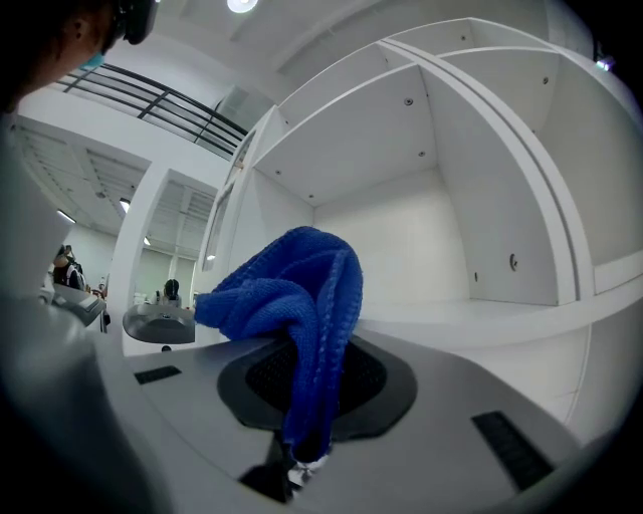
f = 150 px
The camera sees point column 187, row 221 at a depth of 233 cm.
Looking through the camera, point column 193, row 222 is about 239 cm away.
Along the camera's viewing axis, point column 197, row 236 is 305 cm out.
